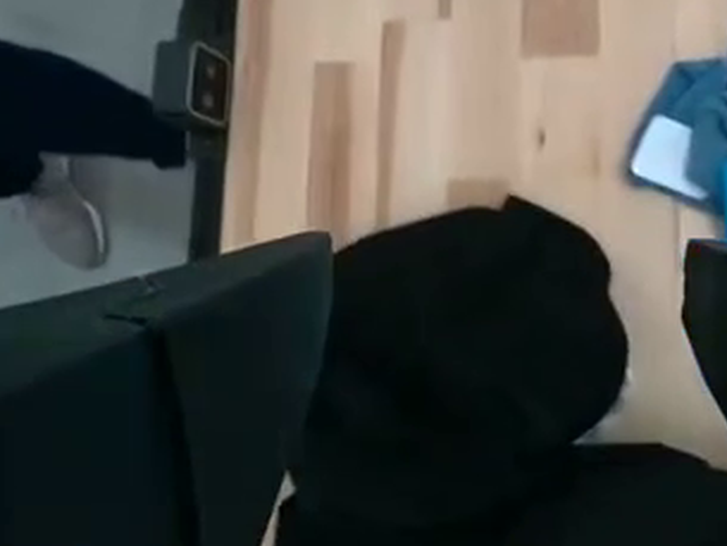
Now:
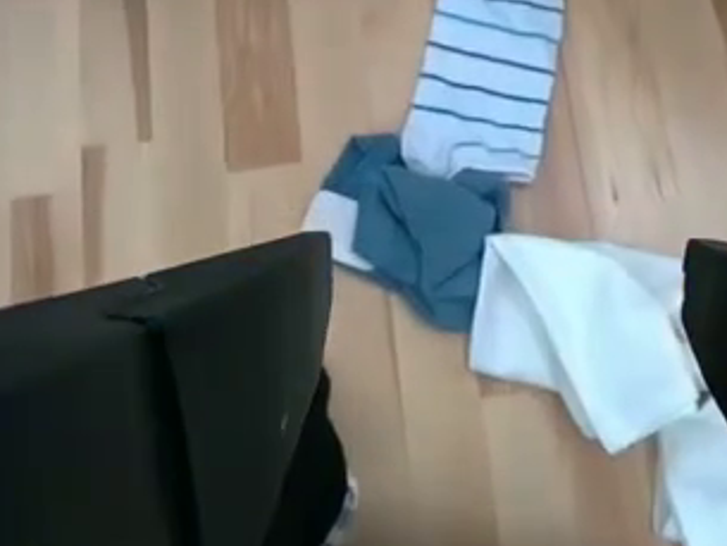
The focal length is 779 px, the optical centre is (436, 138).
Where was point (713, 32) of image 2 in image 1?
out of view
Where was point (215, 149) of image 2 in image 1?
[512, 33]
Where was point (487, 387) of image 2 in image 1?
out of view
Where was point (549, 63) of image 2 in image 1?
out of view
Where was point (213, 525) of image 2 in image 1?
on the gripper
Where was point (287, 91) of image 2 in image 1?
out of view
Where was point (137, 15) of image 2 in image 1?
out of view
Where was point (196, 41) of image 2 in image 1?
out of view
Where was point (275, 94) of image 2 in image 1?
out of view
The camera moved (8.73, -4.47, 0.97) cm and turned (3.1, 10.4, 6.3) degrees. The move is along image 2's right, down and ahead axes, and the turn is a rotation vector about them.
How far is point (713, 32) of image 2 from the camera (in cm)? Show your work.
Same point in image 1: out of view, so can't triangulate
Depth by eye ≈ 48.0 cm
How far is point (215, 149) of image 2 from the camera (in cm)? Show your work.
Same point in image 1: (512, 33)
Lens distortion: small
Without the rotation = (512, 33) rotated by (-3.1, -10.4, -6.3) degrees = (361, 76)
Disparity in x = 361 - 215 = 146 px
Pixels from centre = 361 - 436 = -75 px
Depth = (focal length · move right - pixels from centre · move ahead) / disparity = (779 · 8.73 - (-75) · 0.97) / 146 = (6800.67 - (-72.75)) / 146 = 6873.42 / 146 = 47.1 cm
